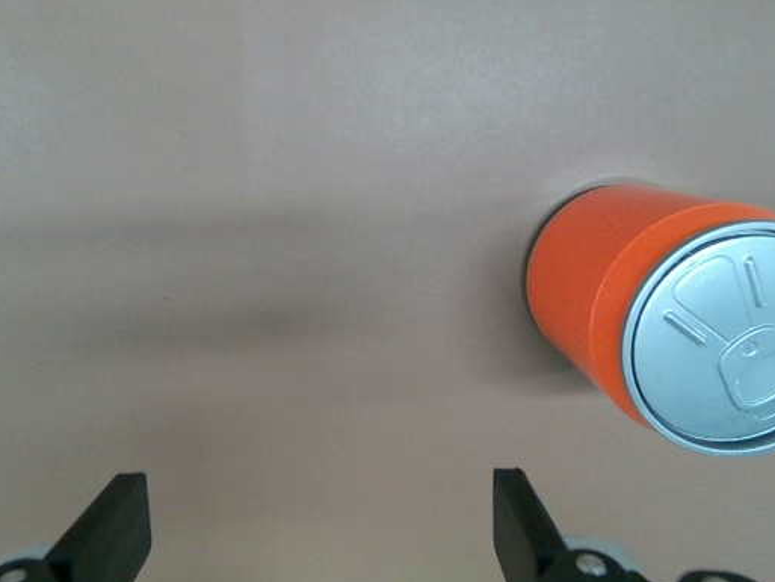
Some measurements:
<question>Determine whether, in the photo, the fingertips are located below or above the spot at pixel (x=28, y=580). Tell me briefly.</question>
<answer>The fingertips appear above the spot at pixel (x=28, y=580) in the photo.</answer>
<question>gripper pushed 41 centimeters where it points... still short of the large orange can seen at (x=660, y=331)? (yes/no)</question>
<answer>No</answer>
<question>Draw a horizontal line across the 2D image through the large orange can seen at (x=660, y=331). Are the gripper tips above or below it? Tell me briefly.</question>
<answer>The gripper tips appear below the large orange can seen at (x=660, y=331) in the 2D image.</answer>
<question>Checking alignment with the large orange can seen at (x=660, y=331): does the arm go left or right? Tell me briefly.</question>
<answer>Right, no doubt.</answer>
